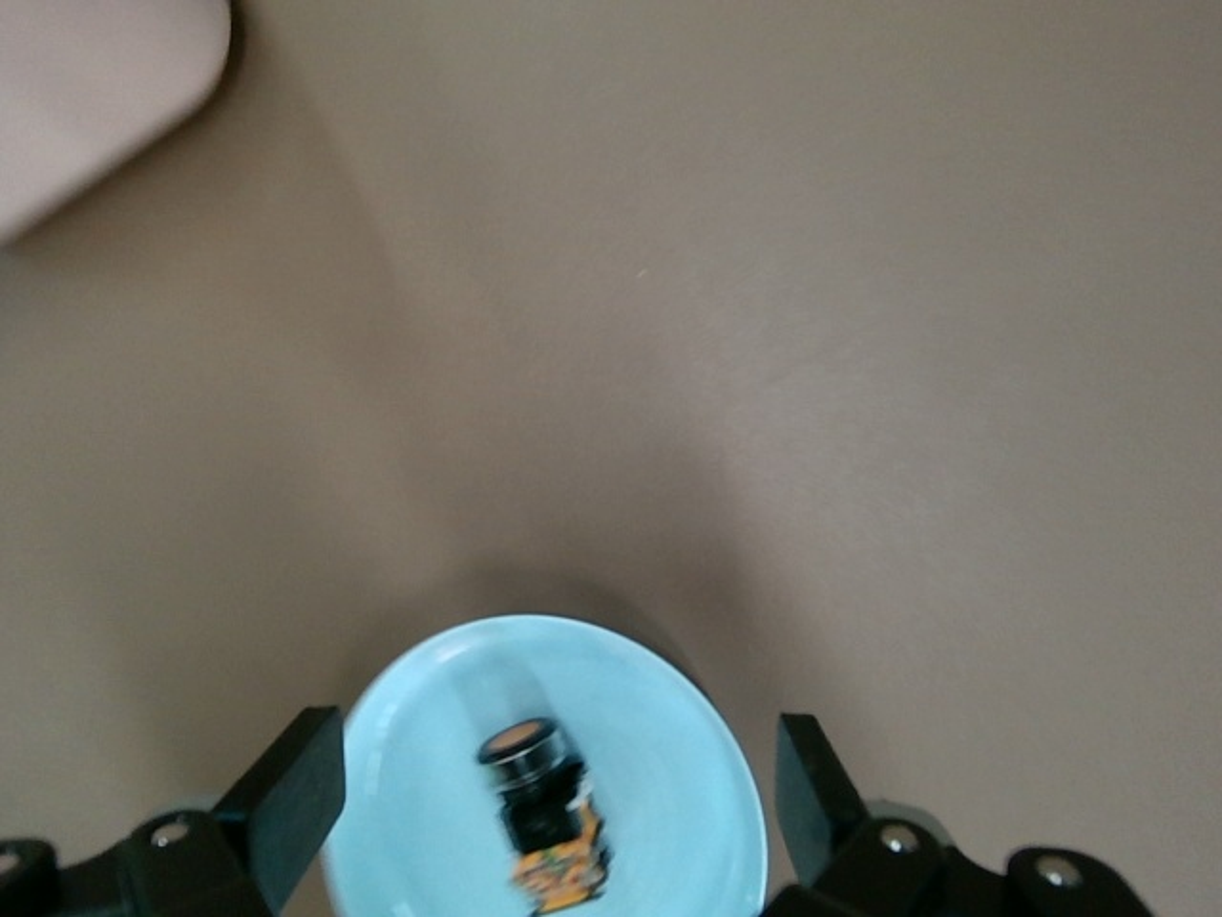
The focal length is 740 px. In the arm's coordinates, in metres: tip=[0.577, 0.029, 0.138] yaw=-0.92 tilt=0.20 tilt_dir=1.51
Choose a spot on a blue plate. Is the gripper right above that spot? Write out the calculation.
Blue plate: at (417, 849)
Going straight down, the gripper lands at: (641, 609)
Offset right in the picture: about -0.099 m
Offset up in the picture: about -0.105 m
Picture right, in the arm's axes = (cos(yaw), sin(yaw)) = (cos(-0.92), sin(-0.92)) = (0.606, -0.796)
Picture up, in the arm's axes = (-sin(yaw), cos(yaw)) = (0.796, 0.606)
Move = offset right * picture right + offset up * picture up = -0.099 * (0.606, -0.796) + (-0.105) * (0.796, 0.606) = (-0.144, 0.015) m
New position = tip + move = (0.577, 0.029) + (-0.144, 0.015) = (0.433, 0.044) m
Distance to move = sqrt((-0.144)^2 + 0.015^2) = 0.145 m
Lined up (within 0.02 m)? 0.145 >= 0.02, so no
